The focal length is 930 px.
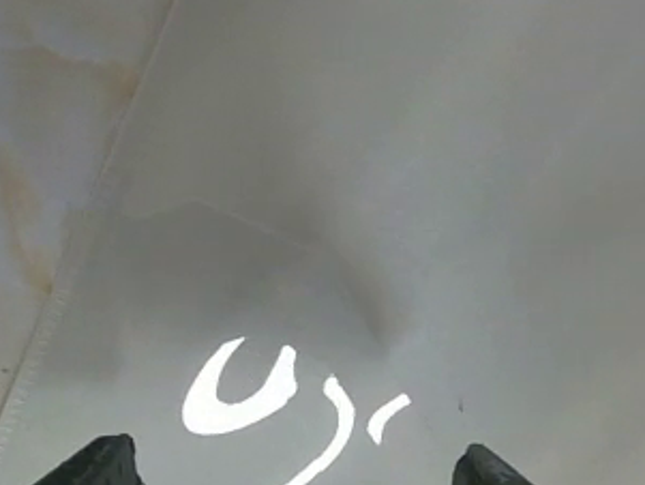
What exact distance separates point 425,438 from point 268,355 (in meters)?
0.04

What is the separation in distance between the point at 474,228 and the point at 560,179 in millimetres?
17

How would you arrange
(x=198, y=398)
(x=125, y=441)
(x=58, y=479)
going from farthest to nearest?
(x=198, y=398) → (x=125, y=441) → (x=58, y=479)

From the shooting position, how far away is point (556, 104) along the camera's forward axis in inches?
6.40

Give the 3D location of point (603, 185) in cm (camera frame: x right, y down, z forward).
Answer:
(5.0, -1.0, 16.9)

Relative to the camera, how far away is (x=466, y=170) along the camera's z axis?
16.4 centimetres

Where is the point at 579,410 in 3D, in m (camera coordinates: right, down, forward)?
(0.051, 0.034, 0.184)

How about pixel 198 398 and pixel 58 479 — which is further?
pixel 198 398

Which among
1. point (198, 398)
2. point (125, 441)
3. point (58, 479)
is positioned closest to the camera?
point (58, 479)

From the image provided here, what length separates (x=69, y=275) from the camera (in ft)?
0.51

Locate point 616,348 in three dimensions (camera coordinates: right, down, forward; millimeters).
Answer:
(57, 21, 181)

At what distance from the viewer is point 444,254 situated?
168 mm

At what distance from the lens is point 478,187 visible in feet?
0.54

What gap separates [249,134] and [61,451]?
6.7 centimetres

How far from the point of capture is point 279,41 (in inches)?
5.92

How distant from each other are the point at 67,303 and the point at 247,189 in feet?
0.12

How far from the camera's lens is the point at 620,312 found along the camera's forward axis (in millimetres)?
179

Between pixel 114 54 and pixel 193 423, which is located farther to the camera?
pixel 193 423

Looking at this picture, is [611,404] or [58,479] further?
[611,404]

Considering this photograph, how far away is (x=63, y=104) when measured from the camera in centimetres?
14.6

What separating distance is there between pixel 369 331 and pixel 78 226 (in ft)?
0.18

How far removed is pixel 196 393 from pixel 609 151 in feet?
0.28

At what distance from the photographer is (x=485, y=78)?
6.26 inches
